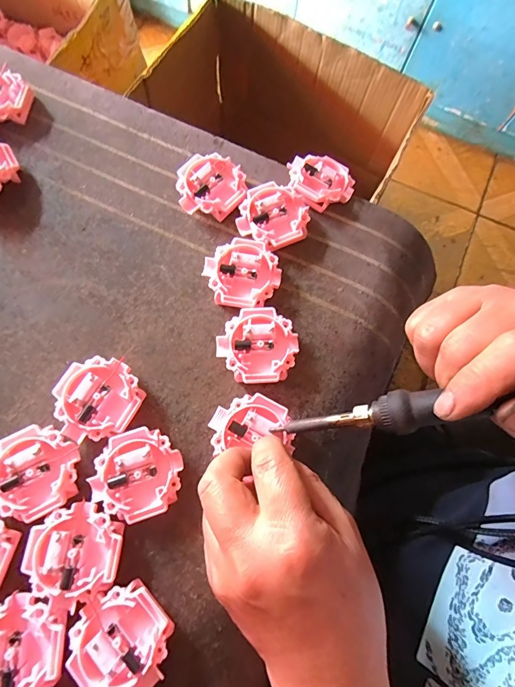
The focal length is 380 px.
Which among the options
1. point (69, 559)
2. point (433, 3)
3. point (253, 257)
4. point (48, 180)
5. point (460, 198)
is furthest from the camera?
point (460, 198)

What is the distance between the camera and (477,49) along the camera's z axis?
951 mm

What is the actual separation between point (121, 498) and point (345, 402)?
0.524 ft

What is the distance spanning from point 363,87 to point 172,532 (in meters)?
0.705

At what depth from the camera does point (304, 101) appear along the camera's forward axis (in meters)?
0.700

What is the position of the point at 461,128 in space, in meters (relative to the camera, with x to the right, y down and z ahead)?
(0.619, -0.654, 1.144)

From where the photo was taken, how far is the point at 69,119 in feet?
1.050

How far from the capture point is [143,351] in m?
0.267

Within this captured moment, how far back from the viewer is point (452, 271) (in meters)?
1.062

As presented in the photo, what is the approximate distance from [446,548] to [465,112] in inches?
49.16

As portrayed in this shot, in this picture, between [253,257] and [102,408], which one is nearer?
[102,408]

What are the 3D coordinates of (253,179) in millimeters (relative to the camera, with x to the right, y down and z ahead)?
(-3, -135, 310)

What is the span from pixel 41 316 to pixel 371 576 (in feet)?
0.873

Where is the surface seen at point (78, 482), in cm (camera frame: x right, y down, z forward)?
(-11.3, 8.8, 23.7)

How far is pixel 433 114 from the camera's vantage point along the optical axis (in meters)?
1.137

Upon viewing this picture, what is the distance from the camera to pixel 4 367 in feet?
0.852

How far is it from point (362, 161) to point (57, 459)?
751mm

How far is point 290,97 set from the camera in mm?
709

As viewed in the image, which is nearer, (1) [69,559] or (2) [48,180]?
(1) [69,559]

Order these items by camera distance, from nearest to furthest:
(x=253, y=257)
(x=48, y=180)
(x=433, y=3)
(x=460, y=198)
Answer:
(x=253, y=257), (x=48, y=180), (x=433, y=3), (x=460, y=198)

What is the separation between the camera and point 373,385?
28.3 cm

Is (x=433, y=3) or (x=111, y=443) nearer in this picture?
(x=111, y=443)

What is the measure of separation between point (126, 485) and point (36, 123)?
30.6 centimetres
